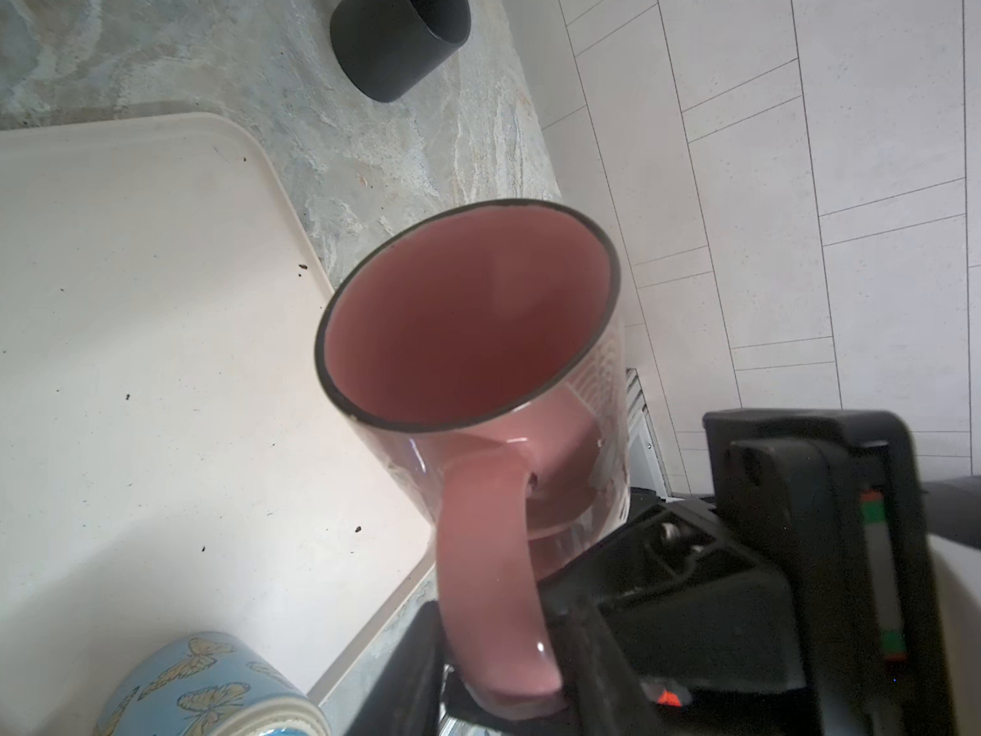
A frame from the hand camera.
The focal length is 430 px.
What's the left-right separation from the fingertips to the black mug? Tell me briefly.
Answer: Approximately 7.4 centimeters left.
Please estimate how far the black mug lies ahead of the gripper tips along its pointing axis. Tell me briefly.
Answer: About 35.8 centimeters, forward only.
